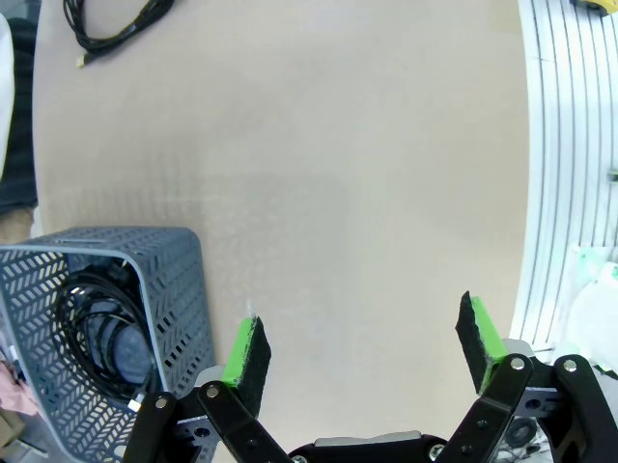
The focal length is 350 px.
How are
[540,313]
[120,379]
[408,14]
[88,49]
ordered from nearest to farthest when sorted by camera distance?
1. [408,14]
2. [88,49]
3. [120,379]
4. [540,313]

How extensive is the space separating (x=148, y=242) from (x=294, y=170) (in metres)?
0.152

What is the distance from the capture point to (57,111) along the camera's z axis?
340 mm

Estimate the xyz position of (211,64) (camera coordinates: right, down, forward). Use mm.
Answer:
(-98, -173, 312)

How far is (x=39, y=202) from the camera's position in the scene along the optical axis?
14.72 inches

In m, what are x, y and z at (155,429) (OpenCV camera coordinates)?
(-0.042, 0.053, 0.079)

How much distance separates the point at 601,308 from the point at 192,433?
23.47 inches

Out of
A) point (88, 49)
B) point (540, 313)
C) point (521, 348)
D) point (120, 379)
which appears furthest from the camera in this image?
point (540, 313)

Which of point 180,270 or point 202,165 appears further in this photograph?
point 202,165

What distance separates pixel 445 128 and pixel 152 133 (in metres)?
0.298

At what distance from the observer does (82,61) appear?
0.319 meters

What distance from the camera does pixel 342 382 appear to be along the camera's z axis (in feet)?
1.257

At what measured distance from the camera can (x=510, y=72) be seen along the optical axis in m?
0.284

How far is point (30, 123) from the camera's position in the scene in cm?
36.7

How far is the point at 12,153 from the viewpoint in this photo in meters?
0.367

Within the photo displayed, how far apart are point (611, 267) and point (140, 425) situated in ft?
2.139

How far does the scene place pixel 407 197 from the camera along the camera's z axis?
1.070ft

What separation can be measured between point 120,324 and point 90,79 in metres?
0.305

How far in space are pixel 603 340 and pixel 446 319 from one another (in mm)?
318

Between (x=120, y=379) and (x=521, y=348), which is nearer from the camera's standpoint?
(x=521, y=348)

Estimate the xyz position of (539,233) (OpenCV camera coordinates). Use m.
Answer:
(0.347, -0.005, 0.453)

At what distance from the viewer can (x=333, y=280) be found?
0.354 meters

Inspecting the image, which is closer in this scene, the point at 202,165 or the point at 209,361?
the point at 202,165
